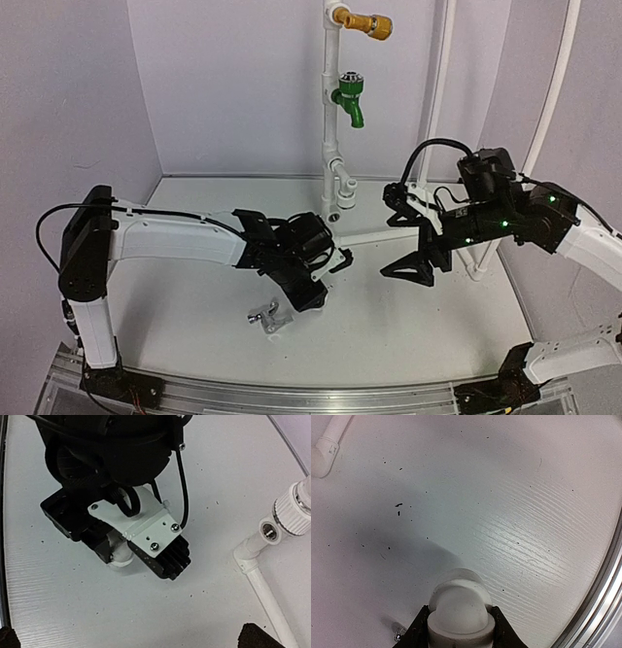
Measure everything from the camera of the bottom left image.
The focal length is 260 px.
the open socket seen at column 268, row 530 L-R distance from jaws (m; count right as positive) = +0.17
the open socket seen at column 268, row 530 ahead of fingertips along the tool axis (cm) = 19
